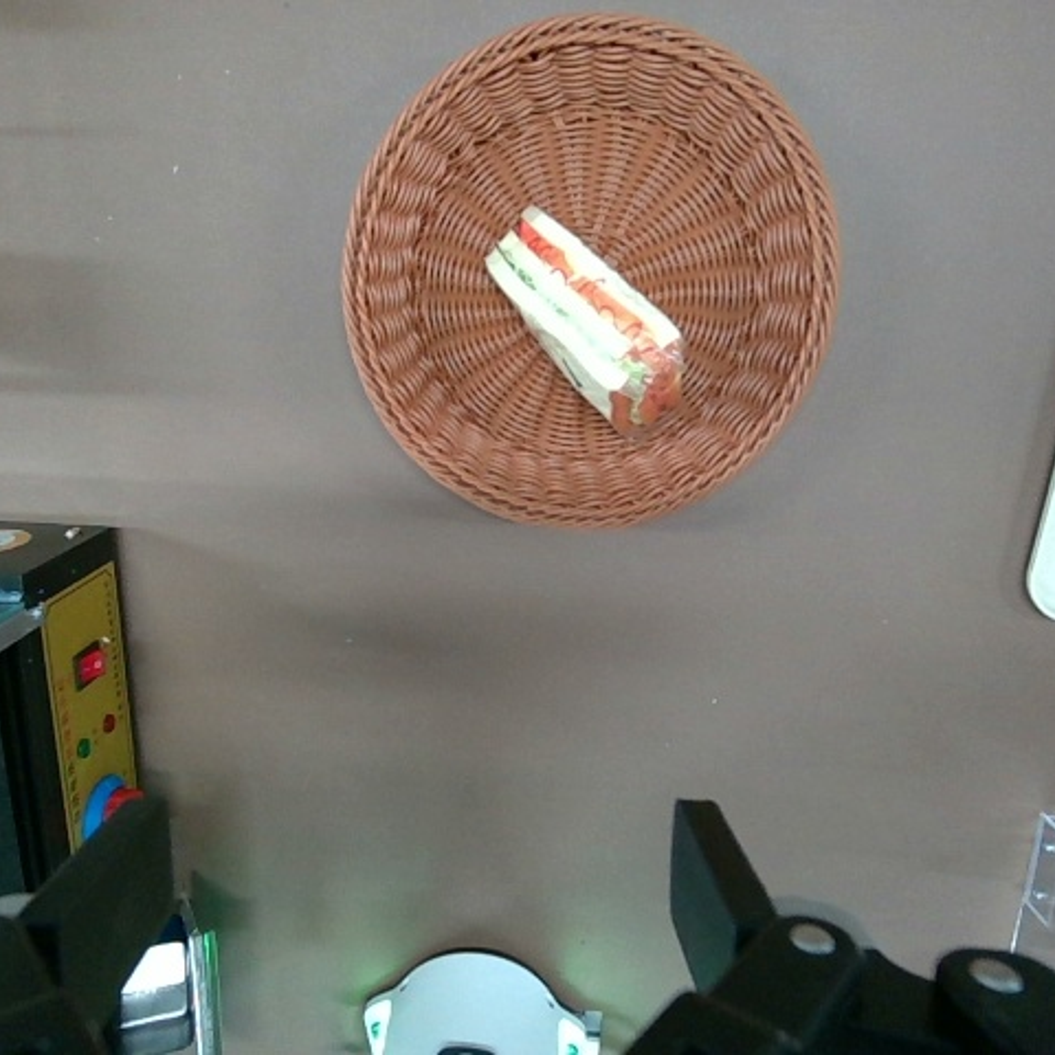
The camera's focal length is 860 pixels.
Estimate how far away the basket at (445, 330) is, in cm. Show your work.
Real size ≈ 29.3 cm
Edges: (343, 270), (838, 270)
Size in pixels = 838 - 343 = 495 px
Depth = focal length * real size / size in pixels = 860 * 29.3 / 495 = 50.9 cm
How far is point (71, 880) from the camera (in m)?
0.119
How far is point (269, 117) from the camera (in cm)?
54.1
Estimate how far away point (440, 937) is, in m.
0.711
